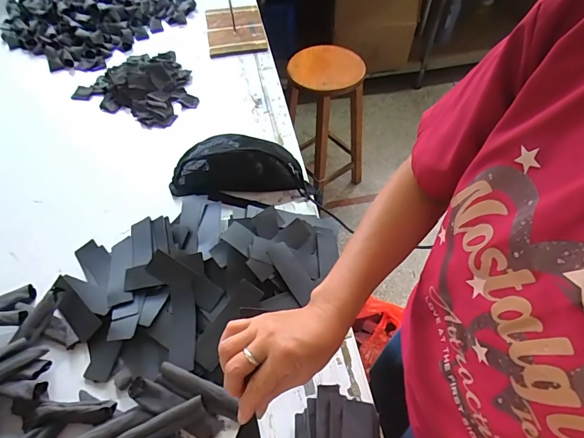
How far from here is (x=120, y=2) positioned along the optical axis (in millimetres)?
1309

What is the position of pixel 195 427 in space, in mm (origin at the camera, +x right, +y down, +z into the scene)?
(-144, 312, 570)

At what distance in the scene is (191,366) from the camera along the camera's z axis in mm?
618

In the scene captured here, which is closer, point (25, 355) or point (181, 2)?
point (25, 355)

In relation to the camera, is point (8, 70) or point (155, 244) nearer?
point (155, 244)

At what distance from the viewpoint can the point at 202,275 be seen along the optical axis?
0.68m

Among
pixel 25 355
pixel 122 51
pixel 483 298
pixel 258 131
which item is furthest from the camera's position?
pixel 122 51

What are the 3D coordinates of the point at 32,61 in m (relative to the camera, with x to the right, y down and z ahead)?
(-0.789, -0.480, 1.163)

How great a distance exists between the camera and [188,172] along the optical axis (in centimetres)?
84.4

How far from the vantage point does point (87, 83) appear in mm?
1122

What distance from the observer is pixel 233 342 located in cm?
36.8

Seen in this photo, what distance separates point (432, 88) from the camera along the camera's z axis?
228.9 cm

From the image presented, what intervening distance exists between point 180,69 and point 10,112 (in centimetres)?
48.7

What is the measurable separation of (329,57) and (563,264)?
1.45 m

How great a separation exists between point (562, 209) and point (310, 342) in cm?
23.2

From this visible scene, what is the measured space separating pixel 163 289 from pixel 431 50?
6.718 feet

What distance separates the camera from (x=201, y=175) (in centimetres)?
84.7

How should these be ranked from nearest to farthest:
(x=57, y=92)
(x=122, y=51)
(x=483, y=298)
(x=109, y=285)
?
1. (x=483, y=298)
2. (x=109, y=285)
3. (x=57, y=92)
4. (x=122, y=51)

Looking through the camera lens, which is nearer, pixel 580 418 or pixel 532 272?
pixel 580 418

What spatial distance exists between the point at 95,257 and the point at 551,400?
761 mm

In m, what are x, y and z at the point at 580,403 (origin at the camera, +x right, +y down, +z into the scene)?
(0.169, 0.108, 0.223)

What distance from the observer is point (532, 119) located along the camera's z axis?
0.27 meters

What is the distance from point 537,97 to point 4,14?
165.2 centimetres
